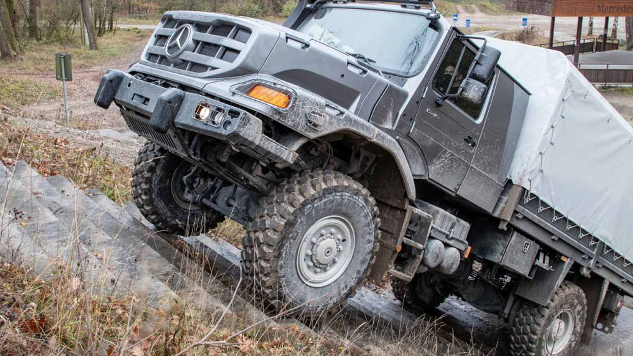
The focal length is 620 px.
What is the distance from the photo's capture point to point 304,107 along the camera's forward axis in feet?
13.2

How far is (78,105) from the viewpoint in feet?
56.9

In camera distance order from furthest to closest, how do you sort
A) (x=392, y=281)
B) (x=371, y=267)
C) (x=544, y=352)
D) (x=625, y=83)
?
(x=625, y=83), (x=392, y=281), (x=544, y=352), (x=371, y=267)

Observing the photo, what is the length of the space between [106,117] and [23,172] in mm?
10616

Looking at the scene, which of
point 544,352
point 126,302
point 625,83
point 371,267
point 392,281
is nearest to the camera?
point 126,302

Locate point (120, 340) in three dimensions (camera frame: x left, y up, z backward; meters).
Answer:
(0.99, -0.83, -3.09)

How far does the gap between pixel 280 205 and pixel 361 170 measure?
3.44 feet

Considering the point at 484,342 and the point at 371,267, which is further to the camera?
the point at 484,342

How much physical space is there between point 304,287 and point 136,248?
160cm

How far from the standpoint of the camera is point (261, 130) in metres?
3.83

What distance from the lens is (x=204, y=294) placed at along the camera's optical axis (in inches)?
168

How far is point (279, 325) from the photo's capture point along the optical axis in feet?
13.9

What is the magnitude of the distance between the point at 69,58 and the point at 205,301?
37.4ft

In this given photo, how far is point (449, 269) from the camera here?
17.8 ft

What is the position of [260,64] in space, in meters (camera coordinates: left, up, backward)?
(0.38, 0.77, -4.15)

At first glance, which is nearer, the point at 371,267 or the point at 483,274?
the point at 371,267

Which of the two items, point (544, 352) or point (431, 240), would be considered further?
point (544, 352)

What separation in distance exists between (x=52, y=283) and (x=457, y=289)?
15.7ft

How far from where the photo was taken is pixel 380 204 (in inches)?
202

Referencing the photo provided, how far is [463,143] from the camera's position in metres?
5.34

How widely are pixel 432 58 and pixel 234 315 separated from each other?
8.32 feet

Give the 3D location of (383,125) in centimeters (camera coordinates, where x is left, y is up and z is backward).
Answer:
(-50, 39, -466)

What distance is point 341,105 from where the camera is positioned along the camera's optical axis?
445 centimetres
